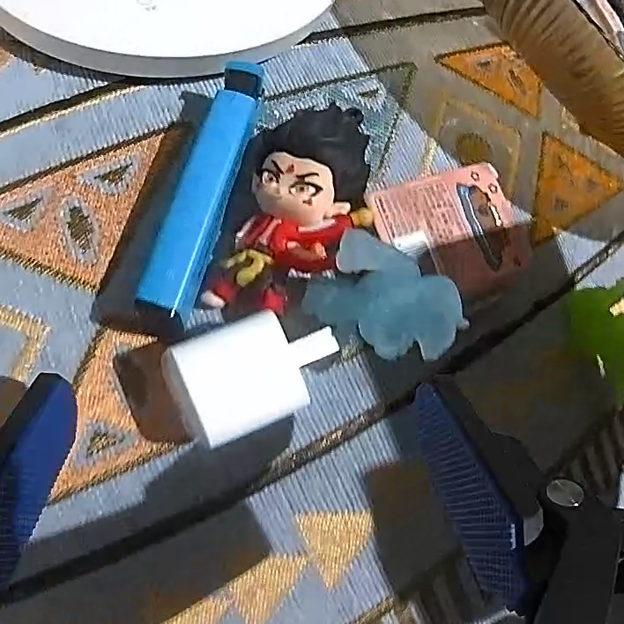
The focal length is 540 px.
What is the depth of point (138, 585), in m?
0.127
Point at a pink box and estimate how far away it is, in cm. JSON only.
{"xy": [450, 219], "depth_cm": 16.3}
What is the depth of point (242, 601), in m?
0.131
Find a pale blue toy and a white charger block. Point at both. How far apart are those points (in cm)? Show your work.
Pale blue toy: at (389, 307), depth ~ 13.2 cm
White charger block: at (239, 388), depth ~ 12.5 cm
Offset across the image ~ 4.2 cm
Depth offset = 13.2 - 12.5 = 0.7 cm
Straight-line distance = sqrt(offset across the image**2 + depth offset**2) = sqrt(4.2**2 + 0.7**2) = 4.3 cm
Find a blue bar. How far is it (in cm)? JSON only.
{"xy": [199, 201], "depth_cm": 14.2}
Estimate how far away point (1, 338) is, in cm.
14.0
